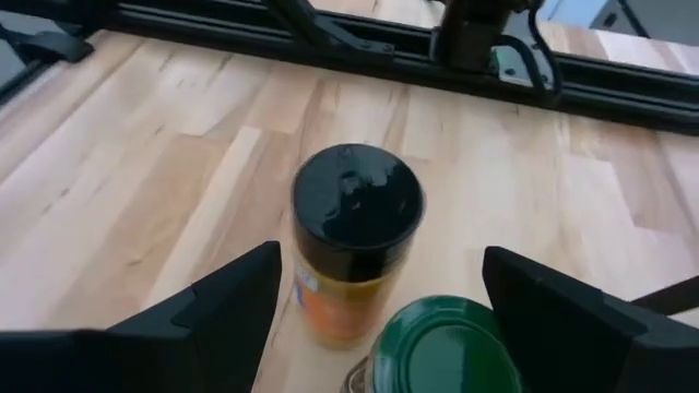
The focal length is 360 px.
If the photo were a map with north at the top, would the green-lidded jar near column 438, row 350 be south of the dark-lidded orange jar near column 357, row 197?
Answer: Yes.
After mirroring the image left-to-right, which would appear higher, the green-lidded jar near column 438, row 350 or the dark-lidded orange jar near column 357, row 197?
Answer: The dark-lidded orange jar.
